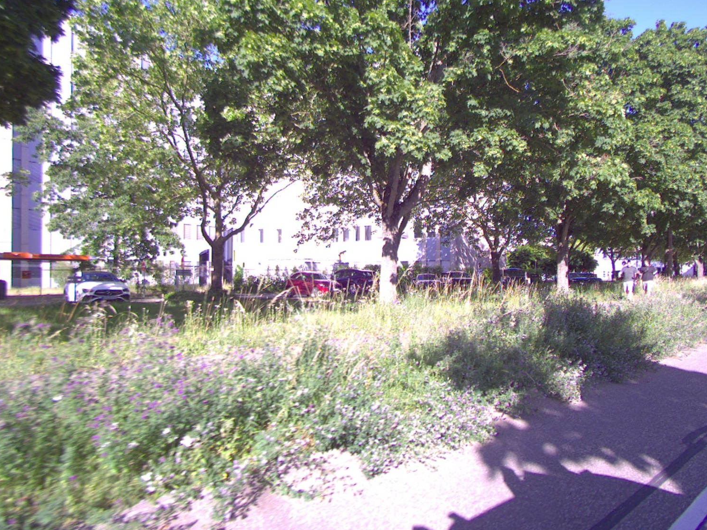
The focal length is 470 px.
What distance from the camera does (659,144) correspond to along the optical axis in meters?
16.6

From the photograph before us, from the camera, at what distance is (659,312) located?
8.78 metres

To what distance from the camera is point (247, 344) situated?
26.4 ft

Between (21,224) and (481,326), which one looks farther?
(21,224)

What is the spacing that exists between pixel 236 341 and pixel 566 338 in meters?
5.09

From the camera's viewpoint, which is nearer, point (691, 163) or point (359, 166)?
point (359, 166)

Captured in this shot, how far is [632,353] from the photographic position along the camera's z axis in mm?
7033

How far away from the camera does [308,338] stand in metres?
8.78

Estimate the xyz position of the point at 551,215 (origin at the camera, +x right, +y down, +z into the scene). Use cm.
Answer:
(805, -192, 1920)

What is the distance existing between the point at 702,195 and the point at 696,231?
20.5m

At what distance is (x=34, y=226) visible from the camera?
148 feet

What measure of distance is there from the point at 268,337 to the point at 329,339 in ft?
3.92

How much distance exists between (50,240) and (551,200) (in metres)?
45.9

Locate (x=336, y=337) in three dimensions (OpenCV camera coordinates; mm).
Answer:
(-337, 1358, 9197)

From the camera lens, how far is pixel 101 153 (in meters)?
32.7

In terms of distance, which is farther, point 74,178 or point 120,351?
point 74,178

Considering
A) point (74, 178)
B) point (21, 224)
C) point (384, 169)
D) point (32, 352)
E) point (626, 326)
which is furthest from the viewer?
point (21, 224)

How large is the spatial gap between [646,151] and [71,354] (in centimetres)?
1733

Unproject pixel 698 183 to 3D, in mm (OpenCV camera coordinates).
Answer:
(12894, -2912, 17628)

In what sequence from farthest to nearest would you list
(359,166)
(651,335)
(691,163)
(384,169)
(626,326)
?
(691,163)
(384,169)
(359,166)
(651,335)
(626,326)

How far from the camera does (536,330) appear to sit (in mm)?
6081

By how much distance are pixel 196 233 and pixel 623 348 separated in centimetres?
5711

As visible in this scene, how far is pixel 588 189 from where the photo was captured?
1829 centimetres
